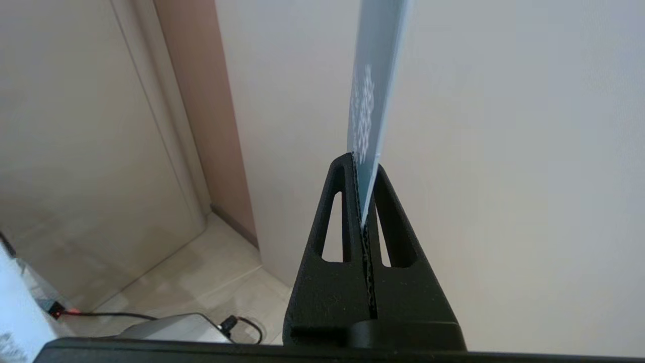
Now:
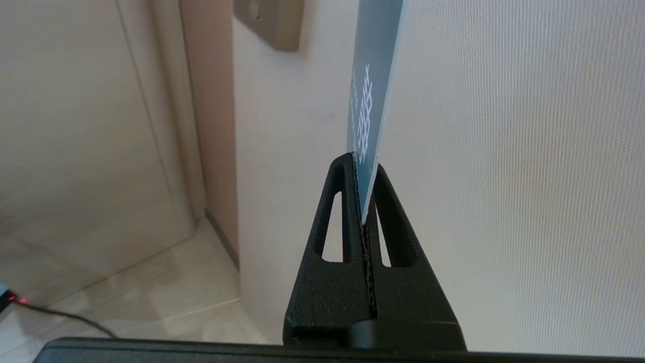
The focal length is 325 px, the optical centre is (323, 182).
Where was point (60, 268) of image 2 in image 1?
[98, 269]
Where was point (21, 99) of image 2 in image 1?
[53, 101]
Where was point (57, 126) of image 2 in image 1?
[82, 124]
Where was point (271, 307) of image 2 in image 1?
[289, 242]
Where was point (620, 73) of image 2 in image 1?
out of view
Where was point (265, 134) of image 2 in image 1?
[249, 57]
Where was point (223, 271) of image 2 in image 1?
[240, 249]
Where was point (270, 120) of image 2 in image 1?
[250, 42]
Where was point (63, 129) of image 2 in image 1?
[87, 127]
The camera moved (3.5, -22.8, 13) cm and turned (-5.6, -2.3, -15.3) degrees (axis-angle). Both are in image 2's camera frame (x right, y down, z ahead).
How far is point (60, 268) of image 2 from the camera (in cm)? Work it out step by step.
Match in image 1: (98, 269)
Lens distortion: small
Corrected for the turn = (98, 269) rotated by (5.6, 2.3, 15.3) degrees = (109, 176)
Shift in y = 176 - 268 = -92 px
Pixels from centre = 176 - 182 = -6 px
Depth = (focal length * move down - pixels from centre * move ahead) / shift = (325 * (-22.8) - (-6) * 13) / (-92) = (-7410 - (-78)) / (-92) = -7332 / (-92) = 79.7 cm
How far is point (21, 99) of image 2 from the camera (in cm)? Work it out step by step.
Match in image 1: (53, 101)
Lens distortion: small
Corrected for the turn = (53, 101) rotated by (5.6, 2.3, 15.3) degrees = (99, 1)
Shift in y = 1 - 99 = -98 px
Pixels from centre = 1 - 182 = -181 px
Depth = (focal length * move down - pixels from centre * move ahead) / shift = (325 * (-22.8) - (-181) * 13) / (-98) = (-7410 - (-2353)) / (-98) = -5057 / (-98) = 51.6 cm
